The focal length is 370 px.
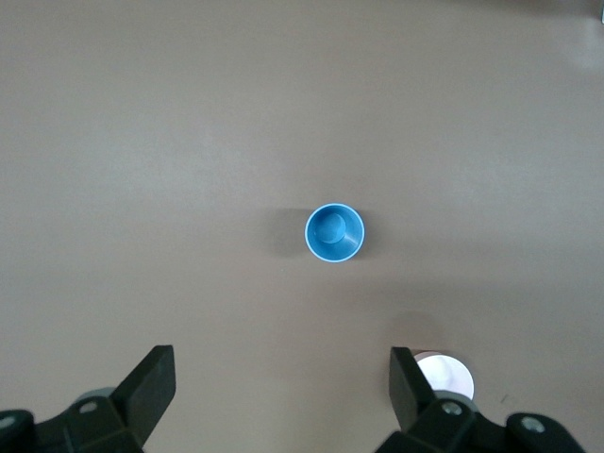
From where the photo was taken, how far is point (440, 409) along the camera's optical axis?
0.104m

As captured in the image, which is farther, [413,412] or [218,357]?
[218,357]

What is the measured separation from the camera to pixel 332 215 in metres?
0.604

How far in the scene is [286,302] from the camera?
63.3cm

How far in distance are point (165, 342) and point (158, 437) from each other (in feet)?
0.585

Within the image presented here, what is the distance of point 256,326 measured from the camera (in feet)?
2.086

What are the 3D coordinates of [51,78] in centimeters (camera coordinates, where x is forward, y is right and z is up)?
(60.2, -42.1, 25.2)

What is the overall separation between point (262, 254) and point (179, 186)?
0.594ft

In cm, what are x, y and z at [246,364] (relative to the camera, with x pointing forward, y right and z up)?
(64.1, -10.2, -23.6)

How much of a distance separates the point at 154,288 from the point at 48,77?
39.1cm

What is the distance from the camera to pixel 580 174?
2.022 feet

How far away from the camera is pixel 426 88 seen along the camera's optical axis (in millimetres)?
605

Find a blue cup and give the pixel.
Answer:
[334,234]

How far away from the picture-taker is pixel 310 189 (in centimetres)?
61.8

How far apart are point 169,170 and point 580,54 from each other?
711mm

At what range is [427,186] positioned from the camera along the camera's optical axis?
0.618m

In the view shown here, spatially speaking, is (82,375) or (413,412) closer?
(413,412)

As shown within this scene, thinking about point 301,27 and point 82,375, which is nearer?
point 301,27
